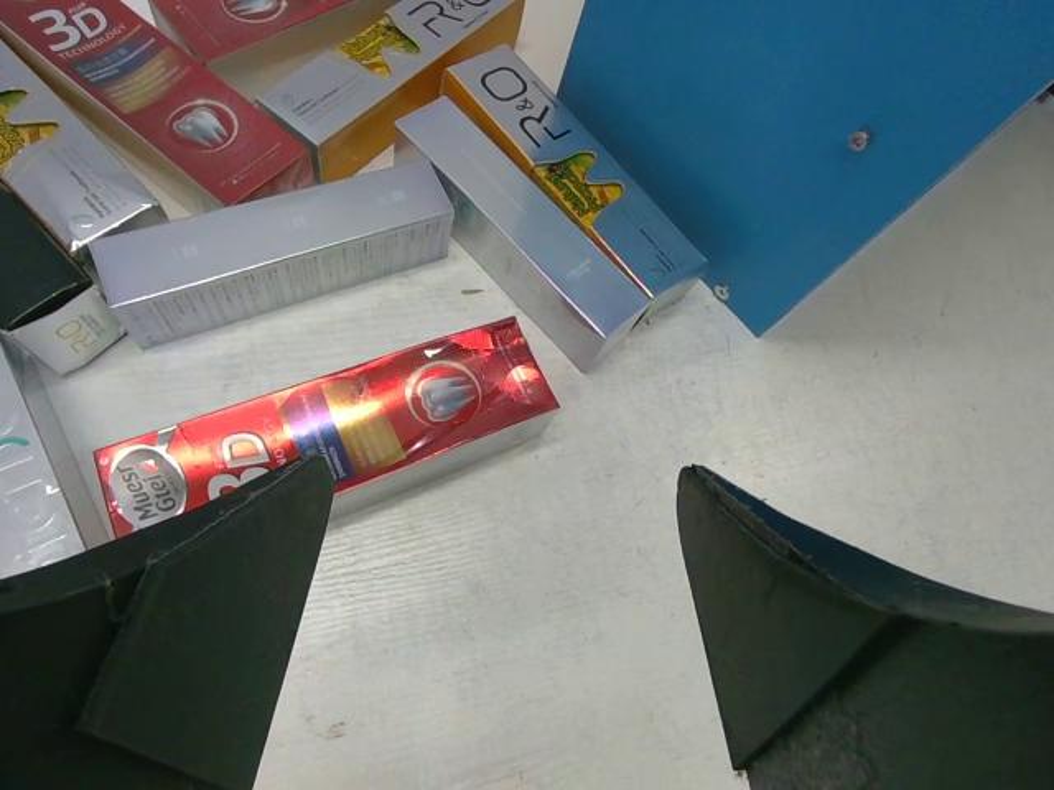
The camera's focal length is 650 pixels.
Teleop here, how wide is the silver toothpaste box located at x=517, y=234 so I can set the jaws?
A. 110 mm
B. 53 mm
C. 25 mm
B
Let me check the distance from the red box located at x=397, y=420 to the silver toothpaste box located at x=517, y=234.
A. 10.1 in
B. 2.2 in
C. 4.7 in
C
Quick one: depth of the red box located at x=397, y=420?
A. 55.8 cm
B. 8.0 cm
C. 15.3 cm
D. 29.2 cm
D
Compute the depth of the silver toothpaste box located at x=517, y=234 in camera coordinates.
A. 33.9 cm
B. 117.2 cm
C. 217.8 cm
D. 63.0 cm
A
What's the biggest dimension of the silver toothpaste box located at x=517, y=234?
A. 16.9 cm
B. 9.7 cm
A
